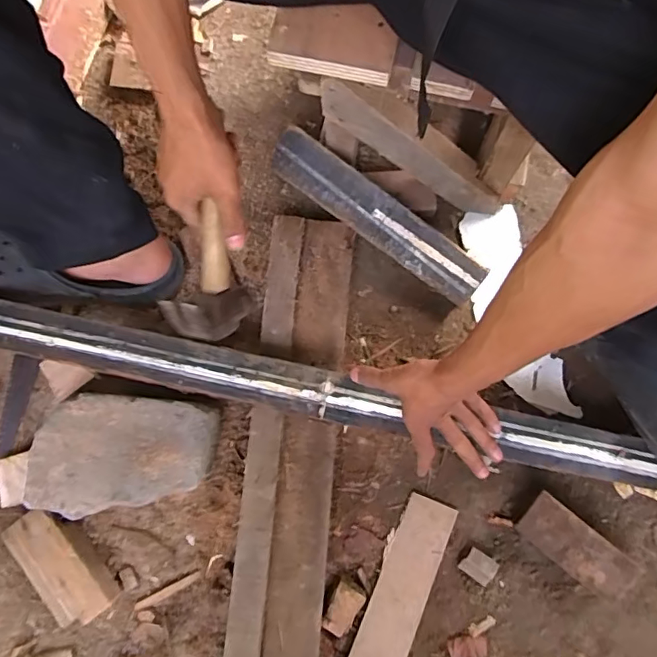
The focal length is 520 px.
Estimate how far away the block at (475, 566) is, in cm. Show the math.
Opposite edges: (463, 557), (494, 579)
Actual span ~ 4.5 cm
Span in pixels = sqrt((494 - 463)**2 + (579 - 557)**2) = 38 px
Depth = focal length * actual span / span in pixels = 520 * 4.5 / 38 = 61.6 cm
